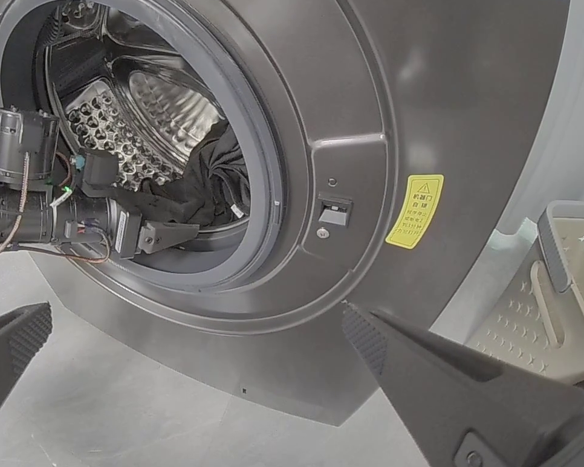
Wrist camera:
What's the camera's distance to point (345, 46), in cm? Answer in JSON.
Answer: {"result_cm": 13.5}
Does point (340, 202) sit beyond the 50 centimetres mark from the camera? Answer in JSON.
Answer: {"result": false}
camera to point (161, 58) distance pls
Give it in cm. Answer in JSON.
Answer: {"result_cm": 44.0}
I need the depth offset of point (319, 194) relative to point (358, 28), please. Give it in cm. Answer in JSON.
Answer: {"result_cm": 7.9}
